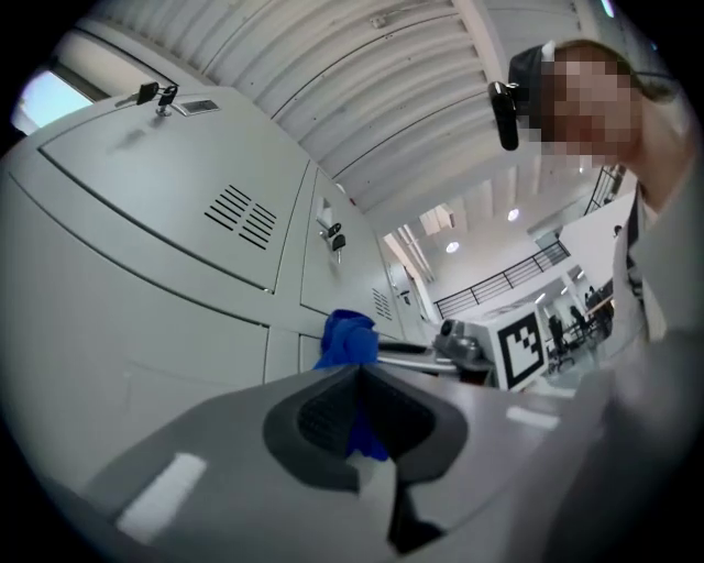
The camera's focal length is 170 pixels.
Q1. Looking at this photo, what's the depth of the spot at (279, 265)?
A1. 16.0 cm

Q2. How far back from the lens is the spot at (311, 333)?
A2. 15.7 cm

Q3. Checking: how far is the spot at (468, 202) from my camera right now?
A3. 420.6 cm

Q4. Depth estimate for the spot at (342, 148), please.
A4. 117.7 cm

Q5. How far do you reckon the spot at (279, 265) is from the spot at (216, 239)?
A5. 6.5 cm

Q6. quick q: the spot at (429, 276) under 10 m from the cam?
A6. yes

